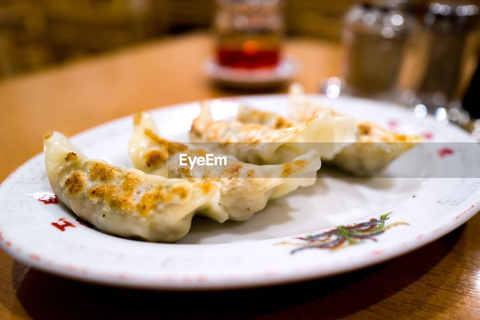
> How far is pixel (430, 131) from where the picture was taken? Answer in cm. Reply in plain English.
Estimated at 32.6 cm.
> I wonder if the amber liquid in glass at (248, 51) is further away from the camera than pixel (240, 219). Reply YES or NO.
YES
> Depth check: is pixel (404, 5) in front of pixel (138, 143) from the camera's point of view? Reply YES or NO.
NO
